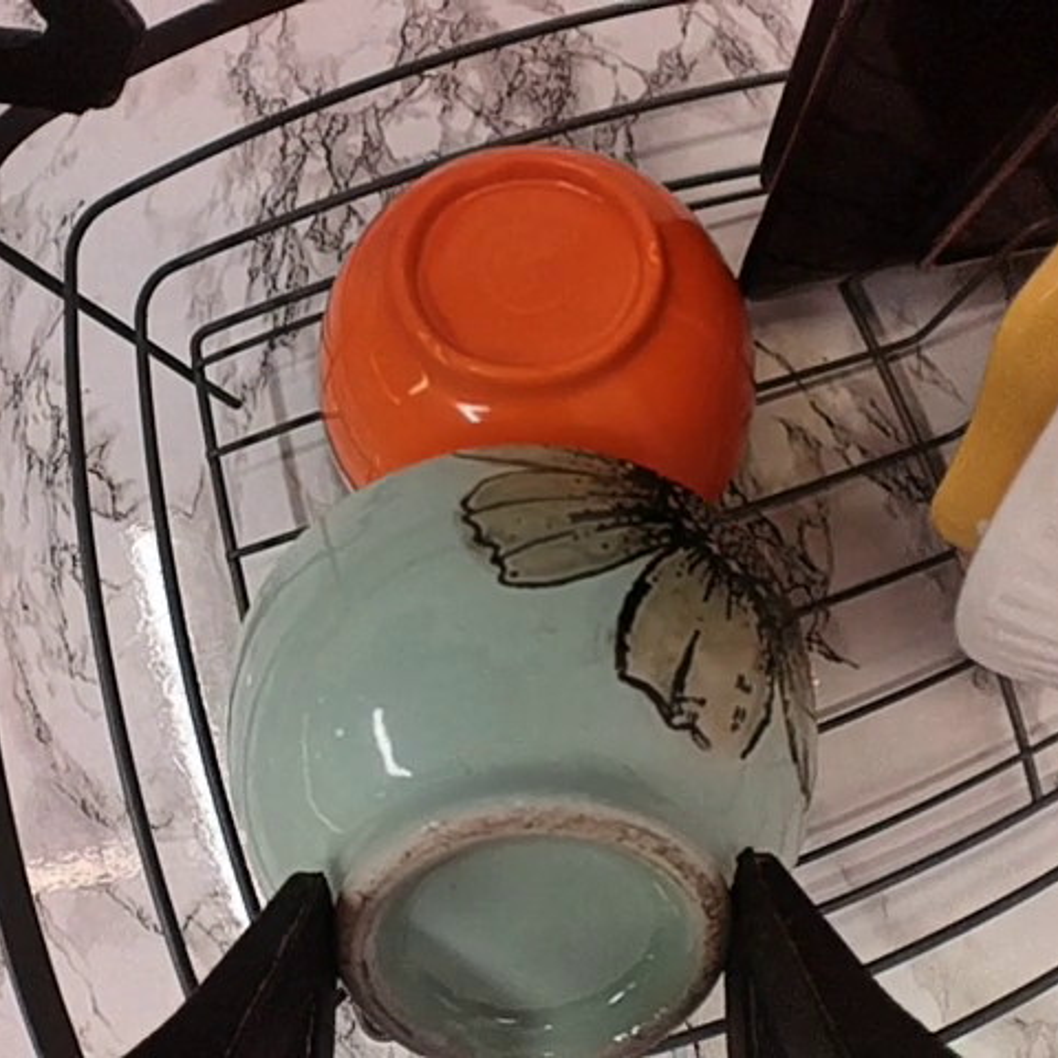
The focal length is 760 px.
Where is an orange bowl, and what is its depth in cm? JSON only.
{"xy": [534, 298], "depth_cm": 15.0}
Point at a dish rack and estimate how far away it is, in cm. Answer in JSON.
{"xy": [289, 314], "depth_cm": 23.9}
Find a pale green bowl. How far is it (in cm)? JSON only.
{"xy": [523, 706], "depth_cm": 9.0}
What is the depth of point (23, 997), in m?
0.088
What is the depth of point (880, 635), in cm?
19.4
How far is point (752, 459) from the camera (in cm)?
21.0
